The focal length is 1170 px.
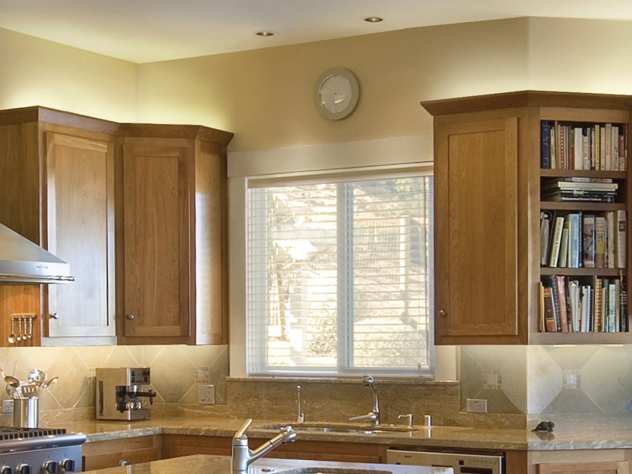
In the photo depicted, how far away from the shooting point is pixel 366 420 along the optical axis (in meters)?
5.78

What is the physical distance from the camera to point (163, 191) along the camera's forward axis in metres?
6.03

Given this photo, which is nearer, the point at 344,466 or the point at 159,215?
the point at 344,466

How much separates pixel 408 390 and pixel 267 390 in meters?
0.82

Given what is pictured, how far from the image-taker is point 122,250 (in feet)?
19.7

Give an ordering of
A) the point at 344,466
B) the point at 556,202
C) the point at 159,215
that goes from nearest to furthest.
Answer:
the point at 344,466, the point at 556,202, the point at 159,215

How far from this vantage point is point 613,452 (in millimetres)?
4746

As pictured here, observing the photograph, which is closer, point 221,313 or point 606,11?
point 606,11

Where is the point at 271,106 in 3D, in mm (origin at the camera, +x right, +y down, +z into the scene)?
(-230, -681, 6179)

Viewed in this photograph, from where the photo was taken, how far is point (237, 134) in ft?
20.6

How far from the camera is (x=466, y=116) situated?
5.28 meters

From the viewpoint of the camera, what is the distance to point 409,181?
574cm

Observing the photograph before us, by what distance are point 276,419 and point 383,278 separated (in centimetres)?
92

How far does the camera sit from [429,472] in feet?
11.4

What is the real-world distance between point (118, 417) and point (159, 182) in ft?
3.95

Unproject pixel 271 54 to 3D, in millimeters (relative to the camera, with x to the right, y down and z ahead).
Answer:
(-228, -957, 6179)

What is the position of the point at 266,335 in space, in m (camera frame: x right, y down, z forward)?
(-0.25, 0.51, 6.16)

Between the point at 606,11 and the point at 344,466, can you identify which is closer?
the point at 344,466

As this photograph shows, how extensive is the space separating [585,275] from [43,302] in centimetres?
253

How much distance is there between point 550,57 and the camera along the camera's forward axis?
538 cm

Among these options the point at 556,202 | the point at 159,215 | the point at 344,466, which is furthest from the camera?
the point at 159,215

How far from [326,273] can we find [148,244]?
0.90 m

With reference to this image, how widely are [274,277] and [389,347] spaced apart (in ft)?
2.50
